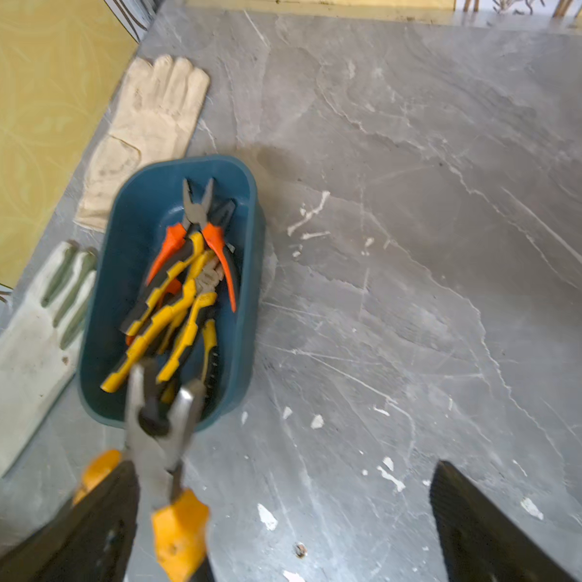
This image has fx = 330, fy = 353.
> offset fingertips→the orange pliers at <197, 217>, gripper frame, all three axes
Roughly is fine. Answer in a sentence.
That's 3 inches to the left, 0 inches up and 11 inches forward.
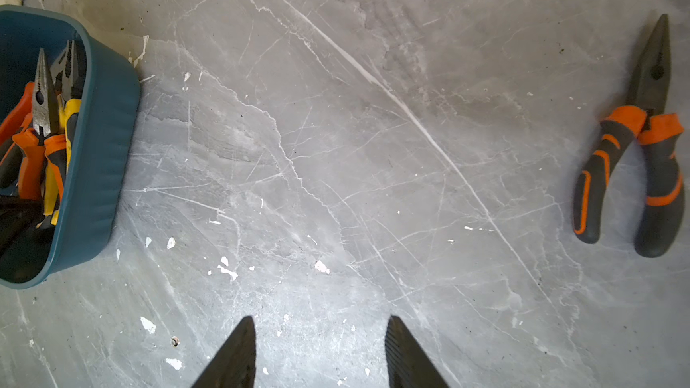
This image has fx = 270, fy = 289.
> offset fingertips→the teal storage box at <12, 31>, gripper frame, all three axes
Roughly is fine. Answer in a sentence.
That's 12 inches to the left, 4 inches up and 9 inches forward.
